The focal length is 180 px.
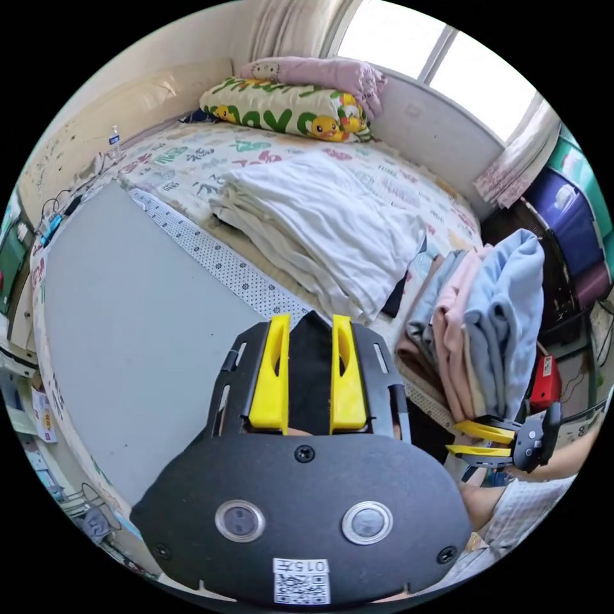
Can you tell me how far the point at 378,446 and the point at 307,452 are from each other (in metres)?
0.023

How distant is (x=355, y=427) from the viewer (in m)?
0.060

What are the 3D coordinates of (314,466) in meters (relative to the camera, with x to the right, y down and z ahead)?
(0.002, 0.046, 0.042)

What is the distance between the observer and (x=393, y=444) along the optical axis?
0.046 meters

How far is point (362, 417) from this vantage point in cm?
6.1

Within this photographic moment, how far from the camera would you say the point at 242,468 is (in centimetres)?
4.0

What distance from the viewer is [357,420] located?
6.0 centimetres

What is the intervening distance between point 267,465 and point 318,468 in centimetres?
1.6

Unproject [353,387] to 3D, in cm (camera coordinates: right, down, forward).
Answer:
(1.9, 3.2, 7.2)

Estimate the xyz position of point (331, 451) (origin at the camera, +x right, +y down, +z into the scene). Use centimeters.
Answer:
(0.7, 4.3, 4.6)

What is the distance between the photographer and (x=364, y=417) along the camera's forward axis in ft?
0.201

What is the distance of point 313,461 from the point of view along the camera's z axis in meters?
0.043

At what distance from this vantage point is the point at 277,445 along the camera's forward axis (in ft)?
0.155

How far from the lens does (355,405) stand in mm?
66
